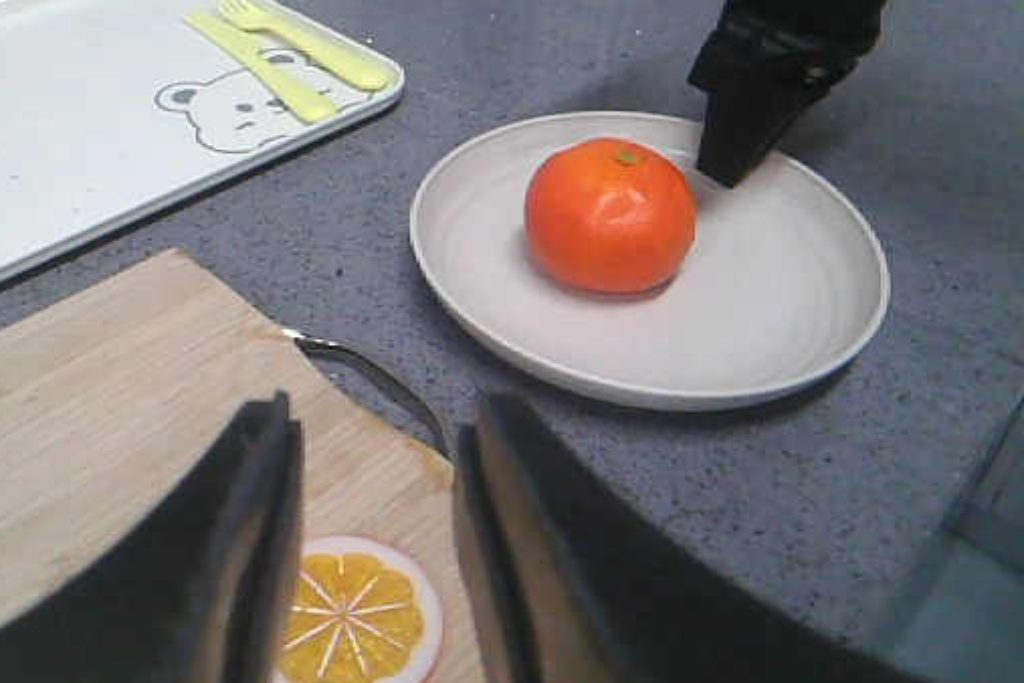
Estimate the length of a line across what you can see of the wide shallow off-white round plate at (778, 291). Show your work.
Physical size ≈ 19.6 cm
Edges: (415, 203), (881, 319)
Size in pixels = √((881 − 415)² + (319 − 203)²) = 480 px
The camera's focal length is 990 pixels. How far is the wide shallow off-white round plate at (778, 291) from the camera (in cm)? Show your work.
Depth = focal length × physical size / size in pixels = 990 × 19.6 / 480 = 40.4 cm
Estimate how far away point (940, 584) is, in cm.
32.2
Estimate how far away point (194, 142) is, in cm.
53.4
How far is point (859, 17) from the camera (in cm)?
41.2
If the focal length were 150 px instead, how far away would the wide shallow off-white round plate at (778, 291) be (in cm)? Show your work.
Depth = focal length × physical size / size in pixels = 150 × 19.6 / 480 = 6.1 cm
